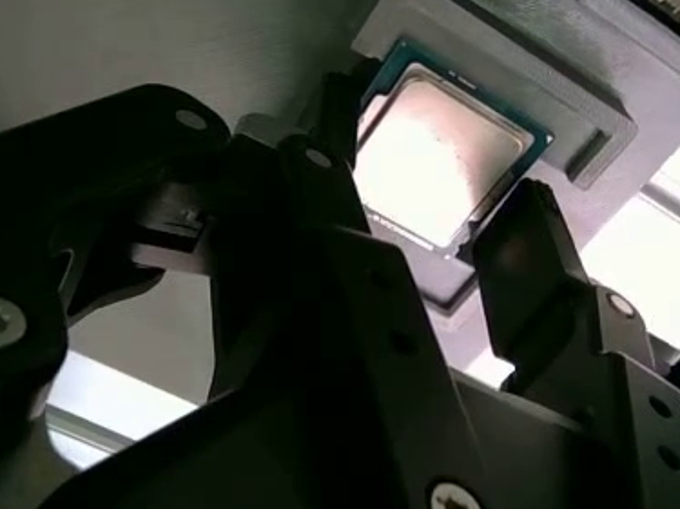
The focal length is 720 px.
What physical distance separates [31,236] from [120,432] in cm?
16.1

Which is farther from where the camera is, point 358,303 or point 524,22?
point 524,22

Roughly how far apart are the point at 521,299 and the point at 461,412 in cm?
6.5

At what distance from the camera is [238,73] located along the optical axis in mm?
150

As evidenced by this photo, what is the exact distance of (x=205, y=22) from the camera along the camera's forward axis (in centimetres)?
14.4

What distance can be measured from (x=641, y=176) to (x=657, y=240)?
0.085 ft

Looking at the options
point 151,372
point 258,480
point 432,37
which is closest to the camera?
point 258,480

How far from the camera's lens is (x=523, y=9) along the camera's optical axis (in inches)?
5.42

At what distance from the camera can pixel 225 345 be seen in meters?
0.103

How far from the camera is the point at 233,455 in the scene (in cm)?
6.9

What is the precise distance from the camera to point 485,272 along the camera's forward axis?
15.1cm

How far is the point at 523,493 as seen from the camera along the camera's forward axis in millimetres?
75

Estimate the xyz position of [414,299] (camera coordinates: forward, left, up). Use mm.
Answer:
(91, -9, -6)

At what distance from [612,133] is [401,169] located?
4.3 centimetres

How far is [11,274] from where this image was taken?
2.96 inches

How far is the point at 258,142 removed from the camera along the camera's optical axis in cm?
12.2

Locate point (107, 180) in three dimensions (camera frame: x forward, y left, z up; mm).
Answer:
(93, 30, 10)

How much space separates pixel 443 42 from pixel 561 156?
0.120 ft

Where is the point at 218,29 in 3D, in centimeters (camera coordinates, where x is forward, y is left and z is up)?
(14.5, 2.5, 4.6)

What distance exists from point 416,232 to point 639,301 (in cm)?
7.3

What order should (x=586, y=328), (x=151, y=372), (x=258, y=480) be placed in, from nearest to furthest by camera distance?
1. (x=258, y=480)
2. (x=586, y=328)
3. (x=151, y=372)

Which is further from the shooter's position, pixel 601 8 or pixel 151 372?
pixel 151 372

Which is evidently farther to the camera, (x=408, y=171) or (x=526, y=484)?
(x=408, y=171)
